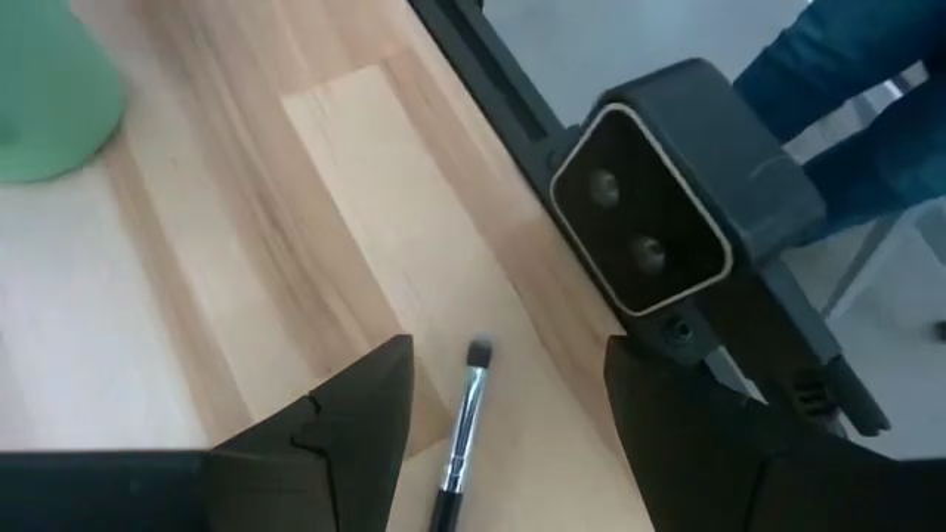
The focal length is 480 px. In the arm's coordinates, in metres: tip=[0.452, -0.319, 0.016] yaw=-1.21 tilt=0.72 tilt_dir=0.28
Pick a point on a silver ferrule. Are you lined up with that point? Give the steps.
Silver ferrule: at (464, 429)
Going straight down, the gripper lands at: (508, 370)
Offset right in the picture: about -0.011 m
Offset up in the picture: about -0.016 m
Picture right, in the arm's axes = (cos(yaw), sin(yaw)) = (cos(-1.21), sin(-1.21)) = (0.353, -0.936)
Picture up, in the arm's axes = (-sin(yaw), cos(yaw)) = (0.936, 0.353)
Move = offset right * picture right + offset up * picture up = -0.011 * (0.353, -0.936) + (-0.016) * (0.936, 0.353) = (-0.019, 0.005) m
Target = tip + move = (0.452, -0.319) + (-0.019, 0.005) = (0.433, -0.314) m
Length of the move = sqrt((-0.019)^2 + 0.005^2) = 0.01965 m
Lined up (within 0.02 m)? 0.01965 < 0.02, so yes
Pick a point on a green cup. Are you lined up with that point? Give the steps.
Green cup: at (61, 80)
Going straight down, the gripper lands at: (508, 370)
Offset right in the picture: about -0.111 m
Offset up in the picture: about 0.062 m
Picture right, in the arm's axes = (cos(yaw), sin(yaw)) = (cos(-1.21), sin(-1.21)) = (0.353, -0.936)
Picture up, in the arm's axes = (-sin(yaw), cos(yaw)) = (0.936, 0.353)
Move = offset right * picture right + offset up * picture up = -0.111 * (0.353, -0.936) + 0.062 * (0.936, 0.353) = (0.019, 0.126) m
Target = tip + move = (0.452, -0.319) + (0.019, 0.126) = (0.471, -0.193) m
Length of the move = sqrt(0.019^2 + 0.126^2) = 0.127 m
Lined up (within 0.02 m)? 0.127 >= 0.02, so no
